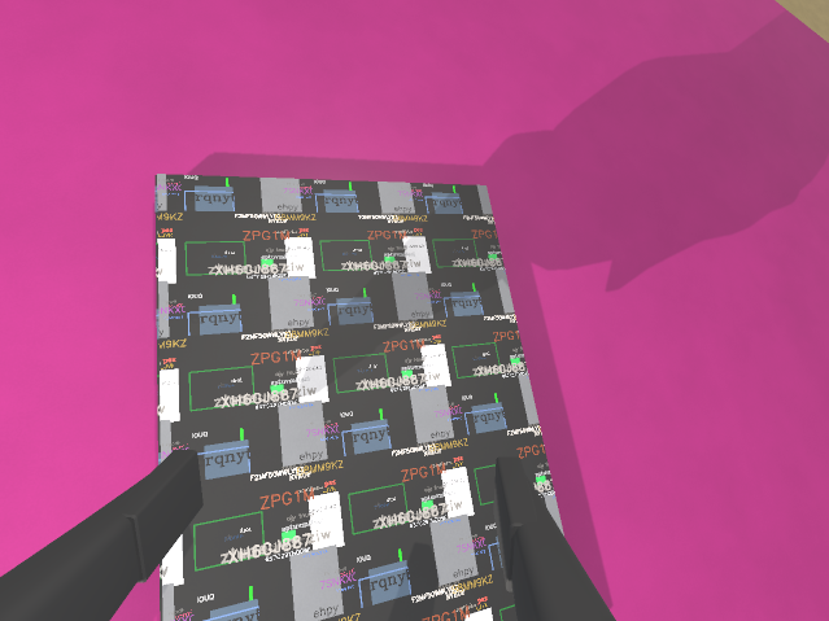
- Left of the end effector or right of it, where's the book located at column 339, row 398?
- Left
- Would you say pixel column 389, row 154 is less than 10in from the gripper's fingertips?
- Yes
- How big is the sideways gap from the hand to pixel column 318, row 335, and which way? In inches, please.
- Left by 1in
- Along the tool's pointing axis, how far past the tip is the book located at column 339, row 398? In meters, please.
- 0.06m
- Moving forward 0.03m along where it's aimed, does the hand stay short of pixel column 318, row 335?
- Yes
